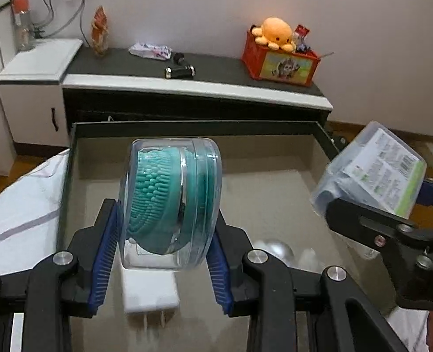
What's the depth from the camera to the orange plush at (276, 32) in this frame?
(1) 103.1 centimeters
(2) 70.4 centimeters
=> 1
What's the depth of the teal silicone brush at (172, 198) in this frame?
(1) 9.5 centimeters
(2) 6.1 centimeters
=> 1
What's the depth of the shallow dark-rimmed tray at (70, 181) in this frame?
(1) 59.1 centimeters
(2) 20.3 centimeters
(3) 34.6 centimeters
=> 2
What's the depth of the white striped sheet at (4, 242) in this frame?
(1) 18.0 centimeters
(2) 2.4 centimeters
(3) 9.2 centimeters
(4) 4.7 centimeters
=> 1
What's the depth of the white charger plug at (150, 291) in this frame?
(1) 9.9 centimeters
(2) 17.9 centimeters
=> 2
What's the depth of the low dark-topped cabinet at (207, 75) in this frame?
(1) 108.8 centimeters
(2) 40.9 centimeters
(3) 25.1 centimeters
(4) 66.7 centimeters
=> 1
